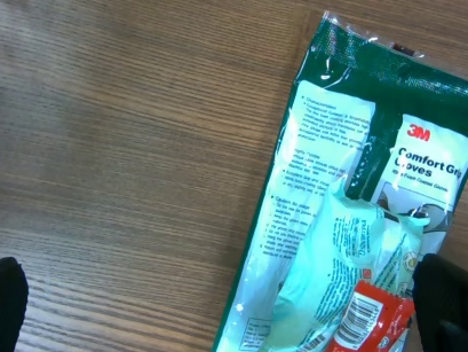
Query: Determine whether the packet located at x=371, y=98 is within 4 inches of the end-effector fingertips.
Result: No.
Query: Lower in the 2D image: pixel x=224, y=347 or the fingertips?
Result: Pixel x=224, y=347.
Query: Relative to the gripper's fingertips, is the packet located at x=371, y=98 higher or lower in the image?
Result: Higher.
